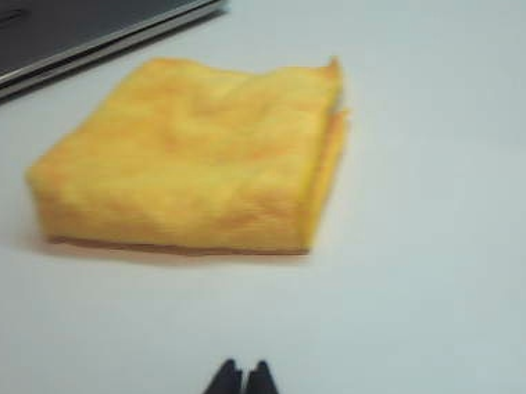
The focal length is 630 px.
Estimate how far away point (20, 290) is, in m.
0.306
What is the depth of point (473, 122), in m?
0.362
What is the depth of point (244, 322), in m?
0.269
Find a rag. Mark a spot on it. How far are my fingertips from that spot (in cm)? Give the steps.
Where the fingertips would meet: pixel (247, 387), depth ≈ 9.6 cm
Rag: pixel (194, 157), depth ≈ 34.5 cm
Forward = object depth - fingertip depth = 34.5 - 9.6 = 24.9 cm
Right of the fingertips ≈ -5.2 cm
Down from the fingertips ≈ -2.9 cm
Straight-line distance = sqrt(forward^2 + right^2 + down^2) = sqrt(24.9^2 + (-5.2)^2 + (-2.9)^2) = 25.6 cm
